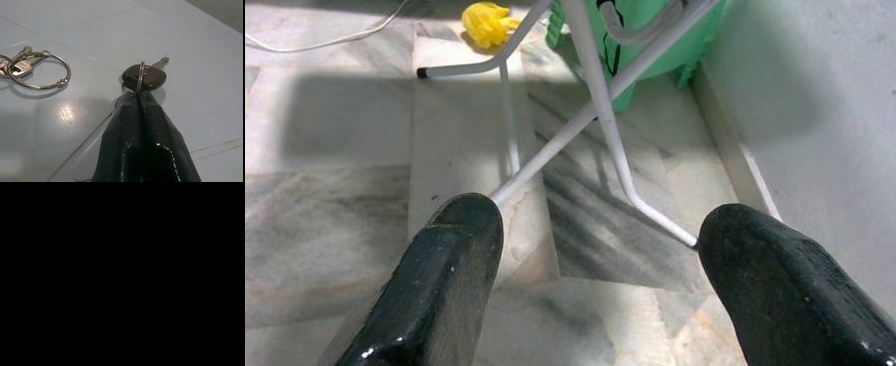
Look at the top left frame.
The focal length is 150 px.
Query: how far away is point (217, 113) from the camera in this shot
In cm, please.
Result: About 14.0 centimetres
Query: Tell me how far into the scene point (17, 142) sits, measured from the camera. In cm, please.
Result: About 8.3 centimetres
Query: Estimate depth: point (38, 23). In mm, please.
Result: About 171 millimetres
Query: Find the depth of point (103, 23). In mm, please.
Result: About 216 millimetres
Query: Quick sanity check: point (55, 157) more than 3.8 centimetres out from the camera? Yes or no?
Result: Yes
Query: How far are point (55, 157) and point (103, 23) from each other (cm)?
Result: About 18.5 centimetres
